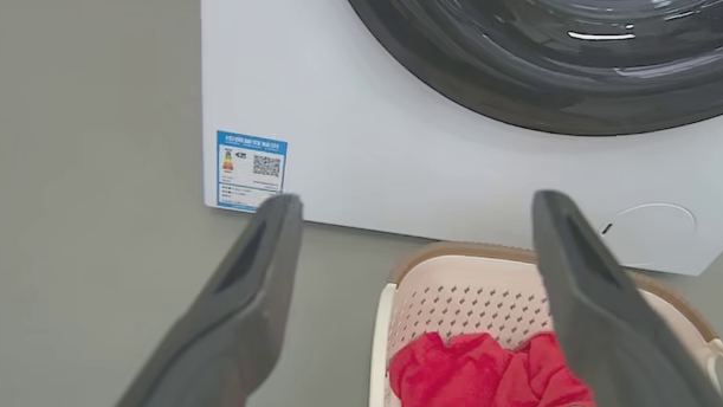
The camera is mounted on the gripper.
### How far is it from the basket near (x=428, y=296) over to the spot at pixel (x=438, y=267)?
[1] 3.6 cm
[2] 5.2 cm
[1] 3.6 cm

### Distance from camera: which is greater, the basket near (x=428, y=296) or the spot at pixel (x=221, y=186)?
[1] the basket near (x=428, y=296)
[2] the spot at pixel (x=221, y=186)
[2] the spot at pixel (x=221, y=186)

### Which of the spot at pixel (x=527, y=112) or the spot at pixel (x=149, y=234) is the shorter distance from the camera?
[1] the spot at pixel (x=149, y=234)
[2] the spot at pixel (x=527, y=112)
[2] the spot at pixel (x=527, y=112)

